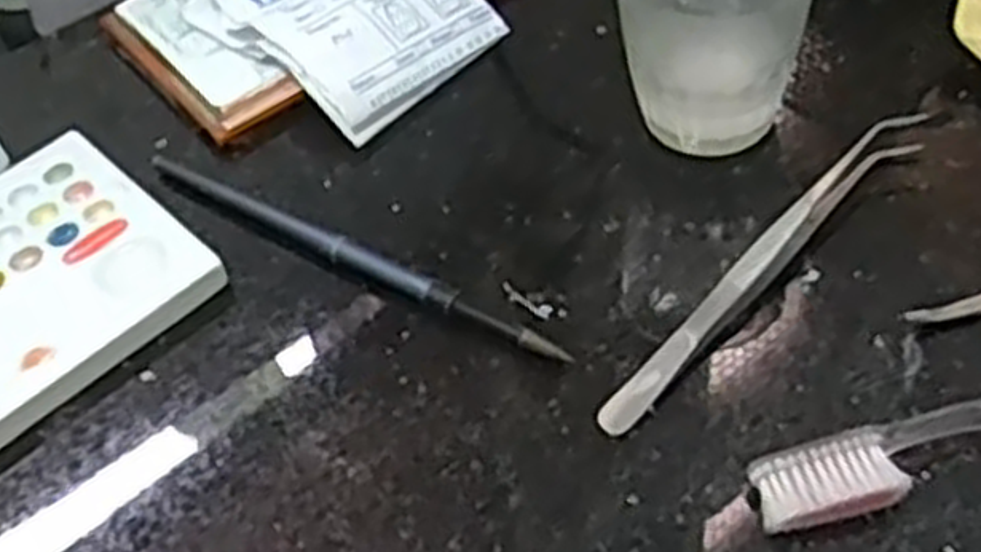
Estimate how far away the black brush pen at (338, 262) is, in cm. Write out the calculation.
Opposite edges: (156, 169), (571, 360)
Physical size parallel to the image plane ≈ 14.6 cm
Size in pixels = sqrt((571 - 156)^2 + (360 - 169)^2) = 457 px
Focal length ≈ 1190 px
Depth = focal length * physical size / size in pixels = 1190 * 14.6 / 457 = 38.0 cm
